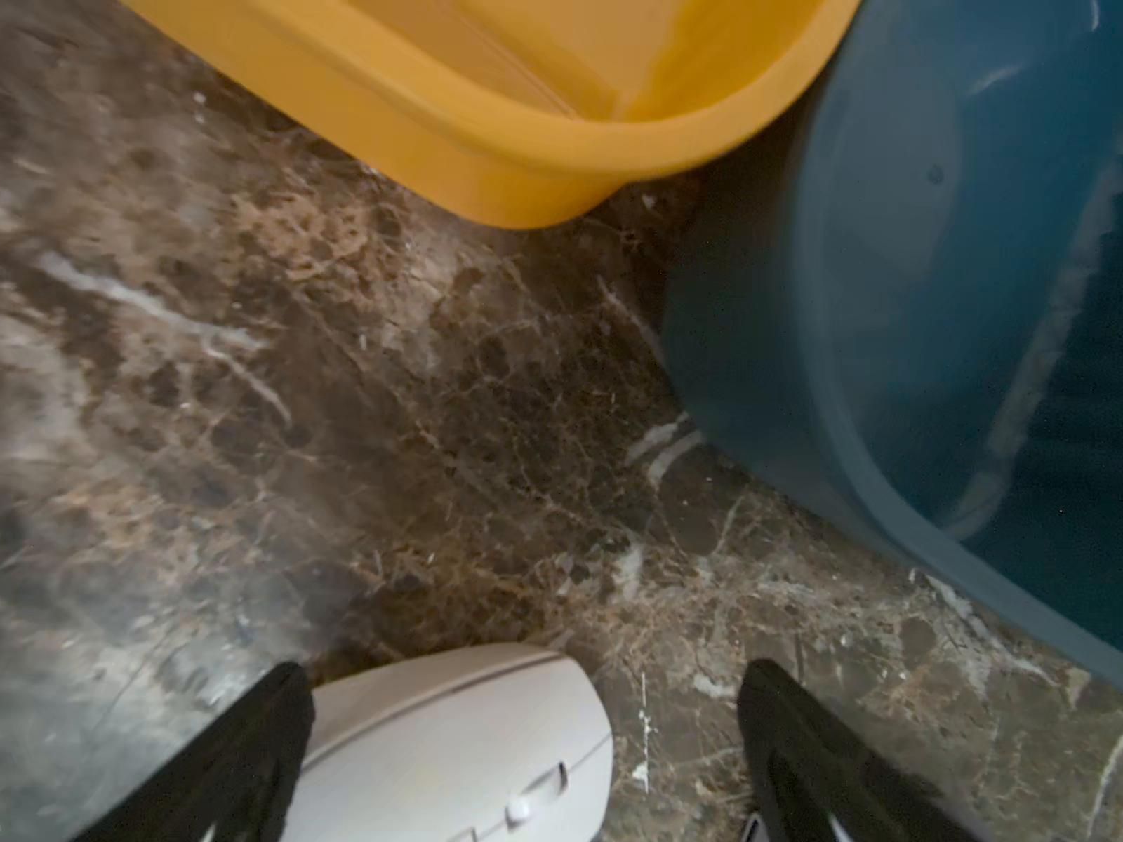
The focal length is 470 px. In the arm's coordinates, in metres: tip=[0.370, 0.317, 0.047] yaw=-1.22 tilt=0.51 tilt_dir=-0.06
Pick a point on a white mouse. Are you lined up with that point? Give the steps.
White mouse: at (436, 751)
Where the gripper would land: (498, 615)
Gap right in the picture: about -0.017 m
Gap up in the picture: about -0.015 m
Picture right, in the arm's axes = (cos(yaw), sin(yaw)) = (cos(-1.22), sin(-1.22)) = (0.344, -0.939)
Picture up, in the arm's axes = (-sin(yaw), cos(yaw)) = (0.939, 0.344)
Move = gap right * picture right + gap up * picture up = -0.017 * (0.344, -0.939) + (-0.015) * (0.939, 0.344) = (-0.020, 0.011) m
Goal = tip + move = (0.370, 0.317) + (-0.020, 0.011) = (0.350, 0.328) m
Distance to move = sqrt((-0.020)^2 + 0.011^2) = 0.023 m
Lined up (within 0.02 m)? 0.023 >= 0.02, so no
